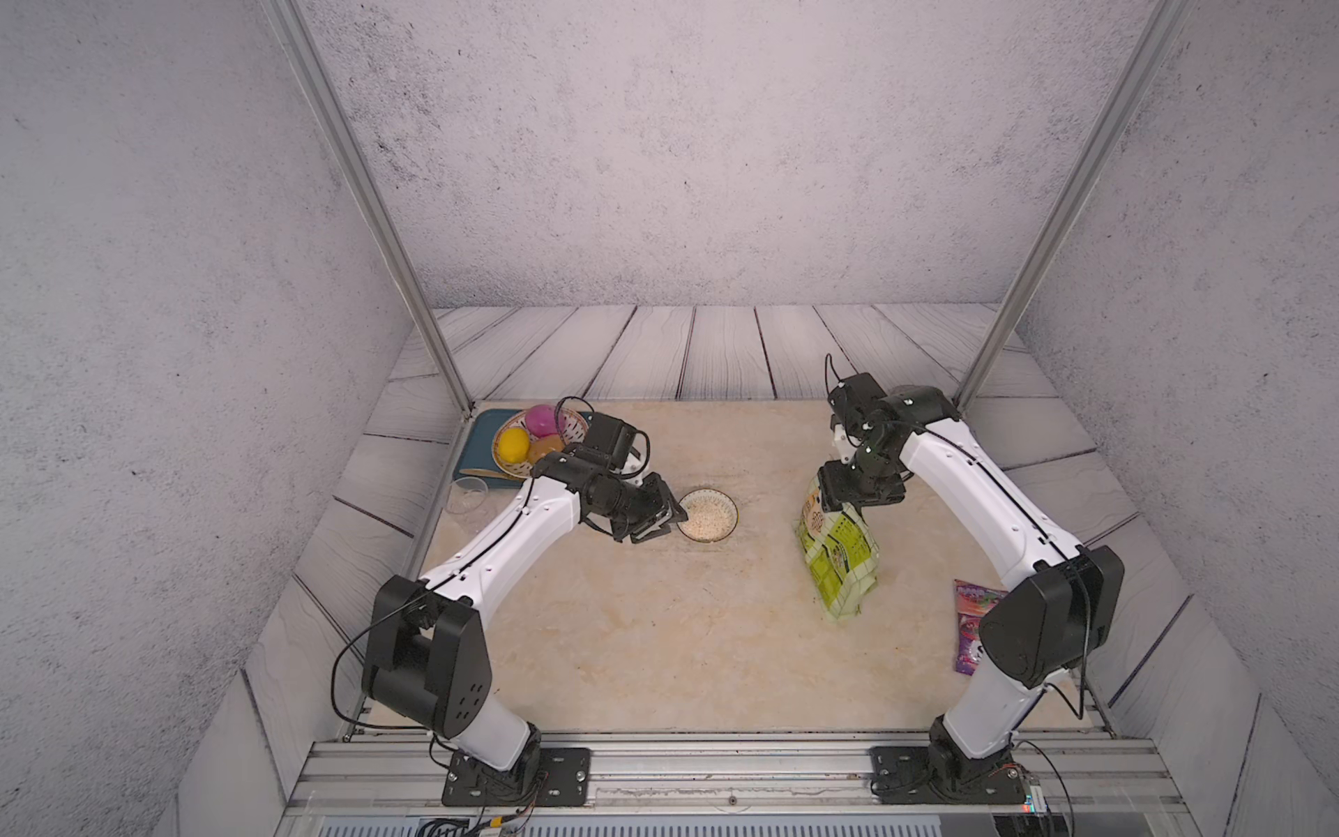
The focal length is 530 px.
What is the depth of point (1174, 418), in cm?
73.3
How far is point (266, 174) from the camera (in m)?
0.691
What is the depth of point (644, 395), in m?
1.267
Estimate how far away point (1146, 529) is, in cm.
78.1
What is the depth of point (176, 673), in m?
0.565
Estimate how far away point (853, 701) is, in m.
0.816
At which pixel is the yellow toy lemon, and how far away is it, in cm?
(514, 442), 109.4 cm
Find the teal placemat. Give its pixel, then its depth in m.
(475, 452), 1.137 m
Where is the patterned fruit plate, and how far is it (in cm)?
(575, 419), 116.2 cm
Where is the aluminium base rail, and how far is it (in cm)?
(630, 775), 75.8 cm
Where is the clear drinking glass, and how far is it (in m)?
(464, 494), 1.030 m
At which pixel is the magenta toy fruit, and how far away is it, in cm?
(541, 420), 111.7 cm
